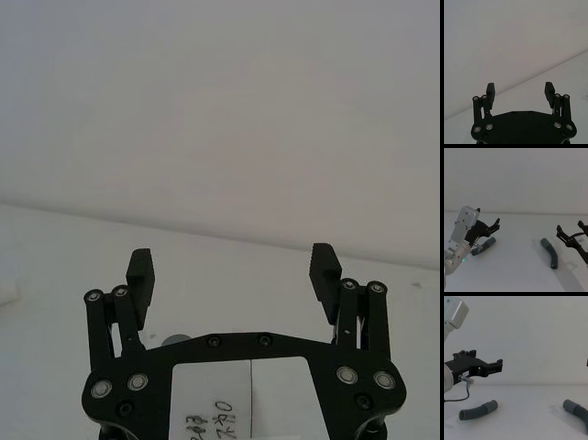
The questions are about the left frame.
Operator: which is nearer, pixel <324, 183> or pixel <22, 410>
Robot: pixel <22, 410>
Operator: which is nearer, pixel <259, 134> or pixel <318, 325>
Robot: pixel <318, 325>
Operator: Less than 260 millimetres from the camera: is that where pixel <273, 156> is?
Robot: no
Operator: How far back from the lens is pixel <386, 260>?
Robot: roughly 521 millimetres
